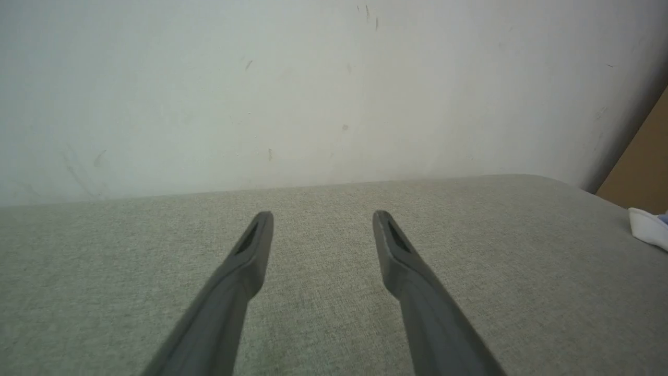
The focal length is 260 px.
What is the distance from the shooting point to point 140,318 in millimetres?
138

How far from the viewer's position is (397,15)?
369 mm

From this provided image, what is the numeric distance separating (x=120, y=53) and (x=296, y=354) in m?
0.367

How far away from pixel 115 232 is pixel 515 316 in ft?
0.979

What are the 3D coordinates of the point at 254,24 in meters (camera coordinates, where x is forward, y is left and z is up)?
(0.318, 0.096, 0.199)

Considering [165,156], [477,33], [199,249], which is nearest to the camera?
[199,249]

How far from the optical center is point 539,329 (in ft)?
0.478

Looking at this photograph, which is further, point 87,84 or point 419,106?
point 419,106

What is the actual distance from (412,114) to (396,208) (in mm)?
260

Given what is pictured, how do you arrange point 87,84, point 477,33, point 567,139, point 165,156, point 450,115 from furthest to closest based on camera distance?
point 567,139
point 450,115
point 477,33
point 165,156
point 87,84

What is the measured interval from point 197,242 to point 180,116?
0.725ft

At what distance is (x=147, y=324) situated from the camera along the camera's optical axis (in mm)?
135

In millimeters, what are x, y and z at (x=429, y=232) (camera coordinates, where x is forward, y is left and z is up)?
(226, -87, -45)

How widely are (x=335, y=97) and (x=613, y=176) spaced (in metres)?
0.912

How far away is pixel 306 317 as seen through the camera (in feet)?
0.477

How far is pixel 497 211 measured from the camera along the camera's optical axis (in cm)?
26.9

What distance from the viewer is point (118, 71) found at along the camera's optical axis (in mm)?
296

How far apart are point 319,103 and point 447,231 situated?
26.5 cm

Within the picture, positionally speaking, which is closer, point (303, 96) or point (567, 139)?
point (303, 96)

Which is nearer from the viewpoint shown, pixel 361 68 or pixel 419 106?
pixel 361 68

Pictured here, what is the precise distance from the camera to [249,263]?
0.247ft

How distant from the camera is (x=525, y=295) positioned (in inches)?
6.60

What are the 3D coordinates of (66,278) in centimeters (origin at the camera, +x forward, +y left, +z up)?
(16.0, 17.3, -6.3)
